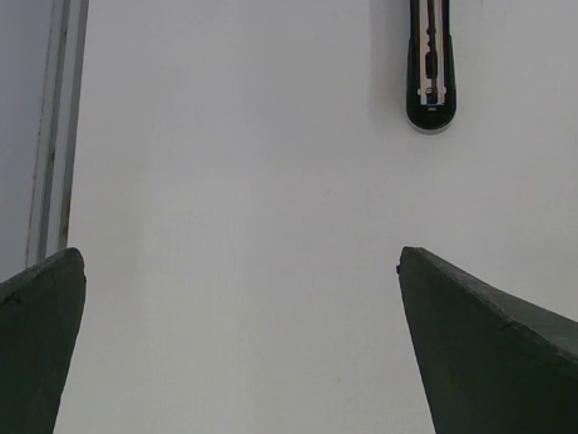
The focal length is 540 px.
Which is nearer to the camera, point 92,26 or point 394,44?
point 394,44

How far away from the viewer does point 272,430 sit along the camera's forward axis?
1.067 feet

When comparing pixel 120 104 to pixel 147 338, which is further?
pixel 120 104

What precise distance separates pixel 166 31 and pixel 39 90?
0.131 m

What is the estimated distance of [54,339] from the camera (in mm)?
121

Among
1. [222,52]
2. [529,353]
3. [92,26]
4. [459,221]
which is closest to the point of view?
[529,353]

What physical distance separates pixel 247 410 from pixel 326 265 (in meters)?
0.100

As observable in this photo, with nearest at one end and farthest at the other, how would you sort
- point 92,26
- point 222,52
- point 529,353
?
point 529,353, point 222,52, point 92,26

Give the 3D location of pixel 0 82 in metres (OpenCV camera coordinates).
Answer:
(-0.223, -0.104, 0.398)

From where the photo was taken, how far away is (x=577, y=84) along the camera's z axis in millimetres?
325

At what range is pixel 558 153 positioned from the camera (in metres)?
0.320

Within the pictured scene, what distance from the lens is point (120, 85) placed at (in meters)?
0.391

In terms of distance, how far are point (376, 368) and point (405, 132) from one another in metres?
0.143

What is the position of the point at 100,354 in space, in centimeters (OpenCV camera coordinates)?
(-12.7, 9.2, 35.7)

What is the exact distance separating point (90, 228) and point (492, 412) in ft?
1.079

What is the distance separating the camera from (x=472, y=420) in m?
0.107

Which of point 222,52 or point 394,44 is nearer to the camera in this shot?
point 394,44

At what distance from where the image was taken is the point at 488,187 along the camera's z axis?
1.066 ft

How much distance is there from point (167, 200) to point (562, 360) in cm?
31.5

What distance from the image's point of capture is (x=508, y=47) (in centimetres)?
33.7

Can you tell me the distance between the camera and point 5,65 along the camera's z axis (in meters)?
0.404

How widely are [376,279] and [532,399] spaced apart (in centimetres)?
24.4

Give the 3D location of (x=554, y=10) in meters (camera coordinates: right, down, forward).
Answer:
(0.161, -0.126, 0.336)
